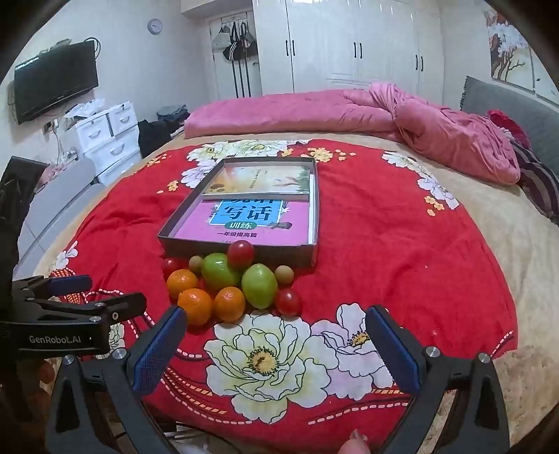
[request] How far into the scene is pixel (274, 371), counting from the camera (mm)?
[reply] 180
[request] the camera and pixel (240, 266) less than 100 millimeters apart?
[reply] No.
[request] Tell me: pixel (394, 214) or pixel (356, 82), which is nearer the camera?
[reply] pixel (394, 214)
